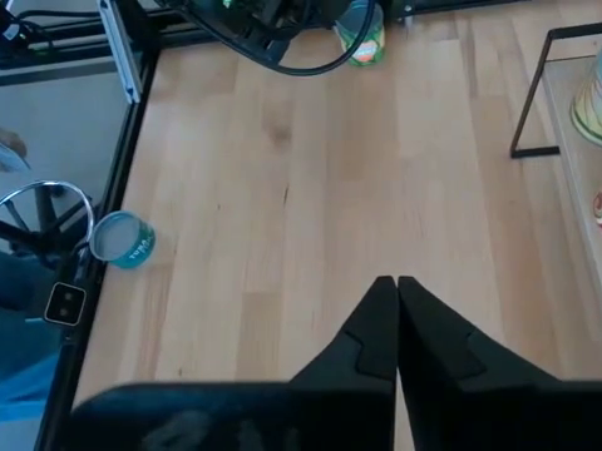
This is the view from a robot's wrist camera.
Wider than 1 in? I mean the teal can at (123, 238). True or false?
true
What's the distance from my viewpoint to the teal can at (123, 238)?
48.9 cm
